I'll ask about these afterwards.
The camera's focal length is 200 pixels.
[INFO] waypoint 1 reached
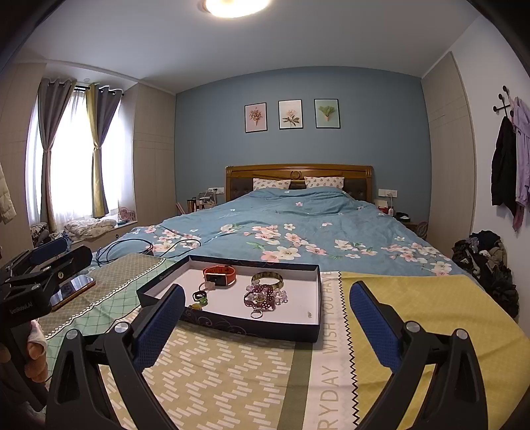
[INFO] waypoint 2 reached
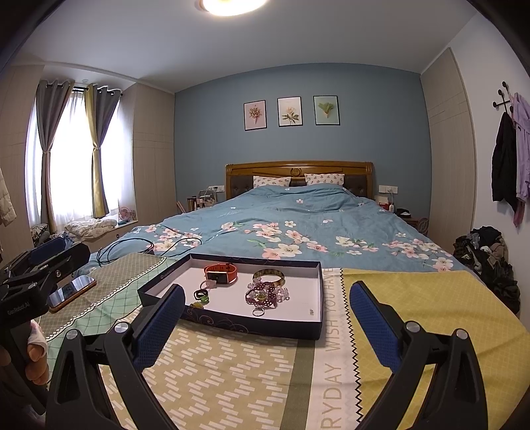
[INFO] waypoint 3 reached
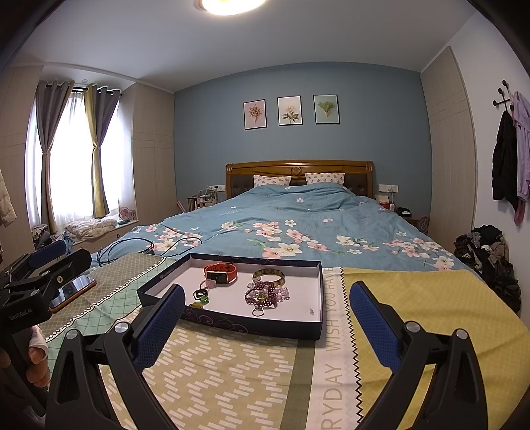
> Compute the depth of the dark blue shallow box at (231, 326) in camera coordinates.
0.8 feet.
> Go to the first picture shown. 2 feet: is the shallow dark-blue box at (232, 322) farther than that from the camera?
No.
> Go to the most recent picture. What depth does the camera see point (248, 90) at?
7.4 feet.
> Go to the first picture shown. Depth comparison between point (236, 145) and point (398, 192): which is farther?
Point (236, 145).
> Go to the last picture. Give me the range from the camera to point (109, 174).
6.6 feet.
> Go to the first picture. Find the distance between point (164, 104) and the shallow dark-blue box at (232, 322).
10.8 feet.
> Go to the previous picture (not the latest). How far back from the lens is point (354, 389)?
0.5 feet.
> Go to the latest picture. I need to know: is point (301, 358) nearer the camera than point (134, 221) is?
Yes.
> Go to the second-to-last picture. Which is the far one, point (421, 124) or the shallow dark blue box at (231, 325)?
Point (421, 124).
